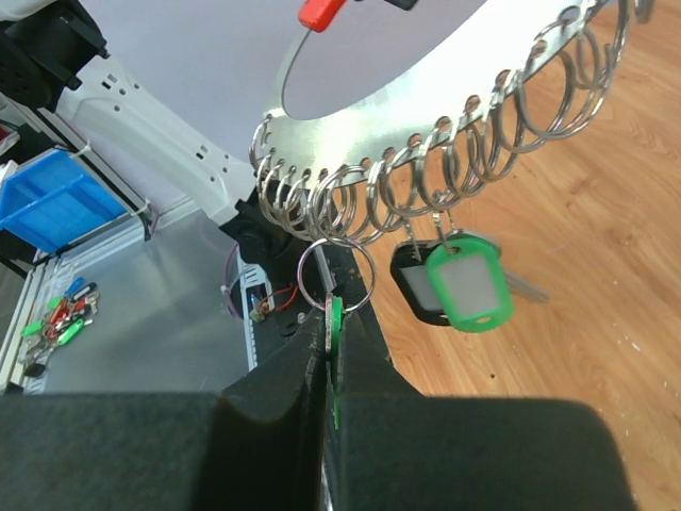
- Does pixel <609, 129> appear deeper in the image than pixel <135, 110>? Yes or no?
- yes
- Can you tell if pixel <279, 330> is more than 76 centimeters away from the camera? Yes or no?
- no
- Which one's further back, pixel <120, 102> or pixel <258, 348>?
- pixel <258, 348>
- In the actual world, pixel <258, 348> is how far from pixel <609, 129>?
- 52 centimeters
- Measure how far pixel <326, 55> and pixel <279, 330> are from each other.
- 45 centimeters
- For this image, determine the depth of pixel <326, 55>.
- 74 centimeters
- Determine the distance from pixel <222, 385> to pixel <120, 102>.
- 33 centimeters
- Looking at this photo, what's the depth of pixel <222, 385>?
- 56 centimeters
